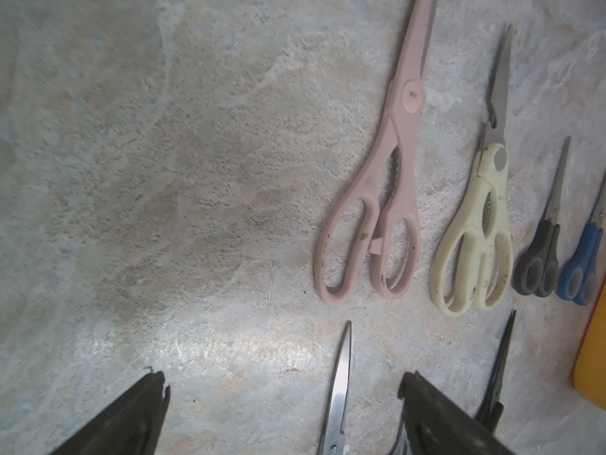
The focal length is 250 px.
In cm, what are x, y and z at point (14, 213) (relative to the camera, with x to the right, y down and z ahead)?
(-11.2, -0.5, 9.1)

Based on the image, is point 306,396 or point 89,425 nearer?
point 89,425

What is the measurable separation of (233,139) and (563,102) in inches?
11.16

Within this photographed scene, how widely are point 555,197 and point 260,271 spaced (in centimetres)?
27.4

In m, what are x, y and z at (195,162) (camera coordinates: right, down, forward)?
(-0.051, -0.028, 0.117)

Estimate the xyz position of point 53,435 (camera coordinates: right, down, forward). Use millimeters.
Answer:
(-112, 88, 102)

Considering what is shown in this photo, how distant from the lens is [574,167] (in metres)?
0.260

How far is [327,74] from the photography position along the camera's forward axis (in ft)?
0.462

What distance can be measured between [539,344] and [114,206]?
1.282ft

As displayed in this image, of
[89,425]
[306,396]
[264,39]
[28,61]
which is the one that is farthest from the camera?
[306,396]

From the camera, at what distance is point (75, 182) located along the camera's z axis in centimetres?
9.8

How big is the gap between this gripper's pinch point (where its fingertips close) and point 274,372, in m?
0.061

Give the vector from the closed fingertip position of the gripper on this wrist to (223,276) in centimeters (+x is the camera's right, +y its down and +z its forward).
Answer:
(-3.5, -3.0, 3.5)

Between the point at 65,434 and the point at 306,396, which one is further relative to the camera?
the point at 306,396

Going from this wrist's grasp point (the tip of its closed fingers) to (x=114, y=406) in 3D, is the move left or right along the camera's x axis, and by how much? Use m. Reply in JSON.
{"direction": "left", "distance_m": 0.048}

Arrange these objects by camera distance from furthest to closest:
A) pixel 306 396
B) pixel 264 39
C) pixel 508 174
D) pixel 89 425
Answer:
pixel 508 174 → pixel 306 396 → pixel 264 39 → pixel 89 425

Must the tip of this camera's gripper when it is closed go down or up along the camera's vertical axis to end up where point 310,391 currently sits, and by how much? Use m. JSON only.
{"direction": "down", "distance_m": 0.044}

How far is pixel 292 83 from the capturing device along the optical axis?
0.133 metres

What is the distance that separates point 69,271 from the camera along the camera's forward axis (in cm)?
10.0

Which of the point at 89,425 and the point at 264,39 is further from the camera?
the point at 264,39

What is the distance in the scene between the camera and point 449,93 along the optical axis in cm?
18.0

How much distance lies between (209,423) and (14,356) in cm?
9.3

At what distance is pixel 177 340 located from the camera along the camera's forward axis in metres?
0.122

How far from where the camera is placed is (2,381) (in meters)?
0.093

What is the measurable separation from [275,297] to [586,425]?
1.667 feet

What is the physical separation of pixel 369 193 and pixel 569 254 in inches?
10.64

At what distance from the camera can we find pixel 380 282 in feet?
0.526
